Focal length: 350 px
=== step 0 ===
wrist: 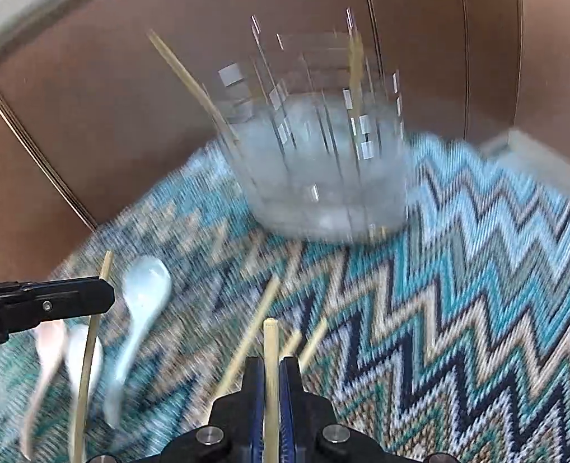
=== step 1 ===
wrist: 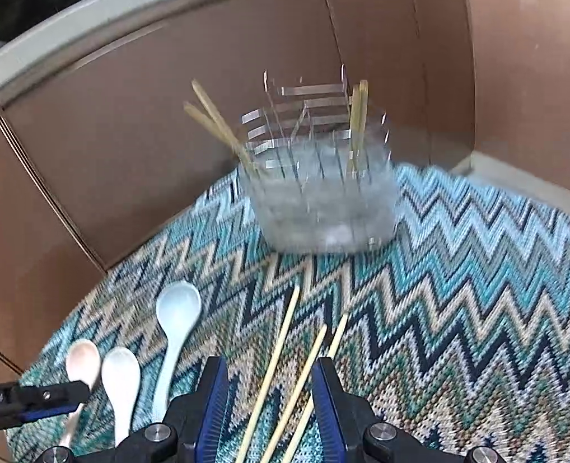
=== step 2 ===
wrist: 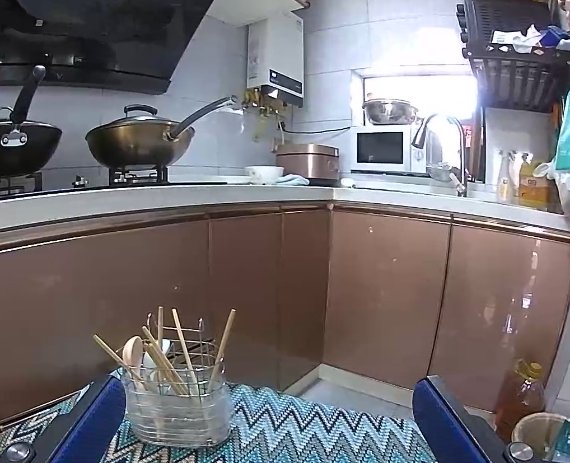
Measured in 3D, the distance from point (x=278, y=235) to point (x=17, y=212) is 72 centimetres.
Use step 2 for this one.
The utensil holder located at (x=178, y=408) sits 37 centimetres from the camera.
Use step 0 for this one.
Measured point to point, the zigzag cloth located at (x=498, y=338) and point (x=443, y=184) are 16 centimetres apart.
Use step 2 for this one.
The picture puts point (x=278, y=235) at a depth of 102 centimetres.
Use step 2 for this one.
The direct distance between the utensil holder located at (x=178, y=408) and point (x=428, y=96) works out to 173 centimetres.
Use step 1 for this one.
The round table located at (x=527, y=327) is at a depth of 22 centimetres.
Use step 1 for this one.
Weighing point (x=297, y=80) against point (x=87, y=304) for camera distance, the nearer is point (x=87, y=304).
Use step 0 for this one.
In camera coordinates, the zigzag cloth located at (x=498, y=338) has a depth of 20 centimetres.
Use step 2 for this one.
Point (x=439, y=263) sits 106 centimetres from the camera.
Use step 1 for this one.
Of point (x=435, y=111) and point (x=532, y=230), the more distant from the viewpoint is point (x=435, y=111).
